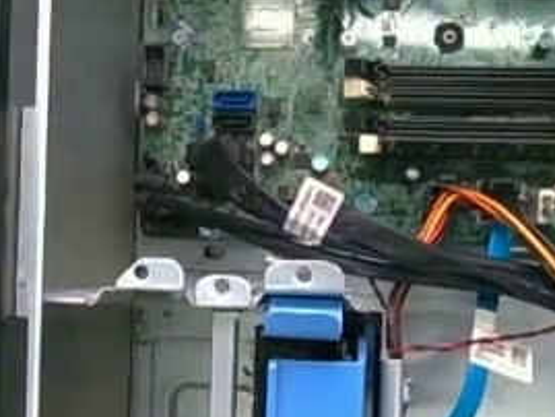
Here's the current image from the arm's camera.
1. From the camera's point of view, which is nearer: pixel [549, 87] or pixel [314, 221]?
Pixel [314, 221].
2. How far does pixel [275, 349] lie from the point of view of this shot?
Approximately 17.9cm.
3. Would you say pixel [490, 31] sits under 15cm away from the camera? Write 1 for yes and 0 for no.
0
